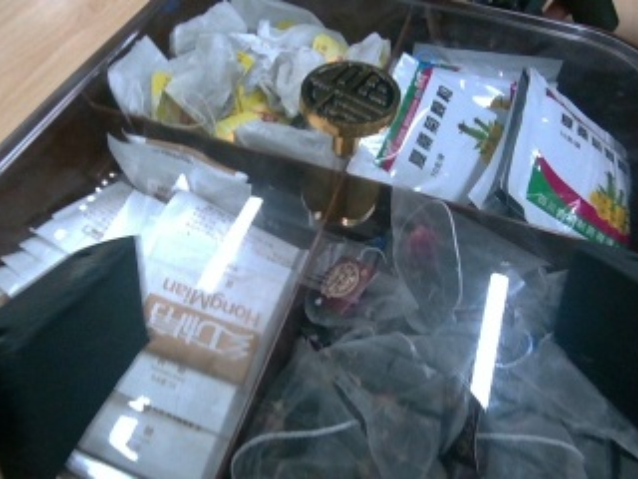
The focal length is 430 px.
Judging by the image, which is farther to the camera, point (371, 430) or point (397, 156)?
point (397, 156)

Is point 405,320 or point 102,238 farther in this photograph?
point 102,238

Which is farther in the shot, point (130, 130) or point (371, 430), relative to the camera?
point (130, 130)

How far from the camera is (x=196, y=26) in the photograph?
235 millimetres

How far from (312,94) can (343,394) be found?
0.095 metres

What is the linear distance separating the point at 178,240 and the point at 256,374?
0.059 metres

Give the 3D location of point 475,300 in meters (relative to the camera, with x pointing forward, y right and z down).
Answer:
(0.152, 0.054, 0.021)

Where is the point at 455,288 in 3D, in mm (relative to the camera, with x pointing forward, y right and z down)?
(154, 48, 17)

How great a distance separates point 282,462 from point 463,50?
0.738 ft

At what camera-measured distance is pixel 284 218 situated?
0.181 meters

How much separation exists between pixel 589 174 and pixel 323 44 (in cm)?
15.6

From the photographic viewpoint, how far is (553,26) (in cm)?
22.0

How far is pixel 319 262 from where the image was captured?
0.167 meters

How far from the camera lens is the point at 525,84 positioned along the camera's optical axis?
0.649 feet

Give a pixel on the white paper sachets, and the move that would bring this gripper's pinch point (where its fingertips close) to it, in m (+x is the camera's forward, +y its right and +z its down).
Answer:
(186, 330), offset (0.042, -0.055, 0.025)

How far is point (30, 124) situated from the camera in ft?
0.558

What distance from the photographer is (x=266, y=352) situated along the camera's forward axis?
16.1 centimetres

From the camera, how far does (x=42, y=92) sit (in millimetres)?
274

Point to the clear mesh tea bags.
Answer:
(403,398)
